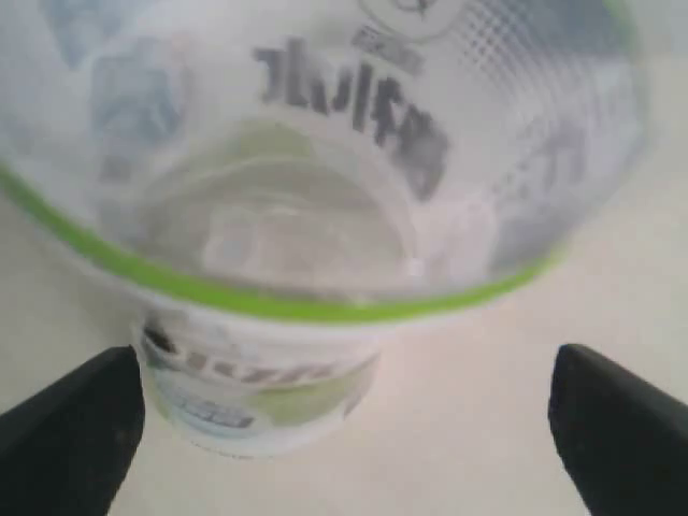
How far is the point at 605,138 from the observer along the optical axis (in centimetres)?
27.1

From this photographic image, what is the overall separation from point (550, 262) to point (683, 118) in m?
0.133

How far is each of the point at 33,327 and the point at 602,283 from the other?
0.220 metres

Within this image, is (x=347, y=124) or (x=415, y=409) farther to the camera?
(x=347, y=124)

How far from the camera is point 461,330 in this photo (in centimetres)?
20.6

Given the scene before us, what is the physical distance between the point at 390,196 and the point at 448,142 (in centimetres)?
4.4

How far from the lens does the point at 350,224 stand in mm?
219

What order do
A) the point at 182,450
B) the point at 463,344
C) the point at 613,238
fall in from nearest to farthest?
1. the point at 182,450
2. the point at 463,344
3. the point at 613,238

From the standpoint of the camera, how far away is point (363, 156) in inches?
9.32

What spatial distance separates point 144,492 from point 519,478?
12.3 cm

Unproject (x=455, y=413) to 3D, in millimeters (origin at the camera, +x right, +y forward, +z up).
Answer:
(40, 190, -63)

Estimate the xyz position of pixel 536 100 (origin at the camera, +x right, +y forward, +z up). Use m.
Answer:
(0.100, 0.274, 0.071)

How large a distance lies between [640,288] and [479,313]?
3.02 inches

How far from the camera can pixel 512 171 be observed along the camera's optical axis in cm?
25.0

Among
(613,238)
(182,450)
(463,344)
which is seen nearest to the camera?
(182,450)

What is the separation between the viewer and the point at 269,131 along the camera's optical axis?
0.232m

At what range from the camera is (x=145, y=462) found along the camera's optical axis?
0.166 m

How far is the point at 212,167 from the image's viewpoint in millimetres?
219

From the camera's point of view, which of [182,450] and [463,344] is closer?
[182,450]

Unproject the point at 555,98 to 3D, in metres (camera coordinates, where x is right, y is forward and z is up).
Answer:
(0.110, 0.277, 0.073)

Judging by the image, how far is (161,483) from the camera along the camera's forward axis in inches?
6.46

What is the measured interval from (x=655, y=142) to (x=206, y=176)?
0.740 feet
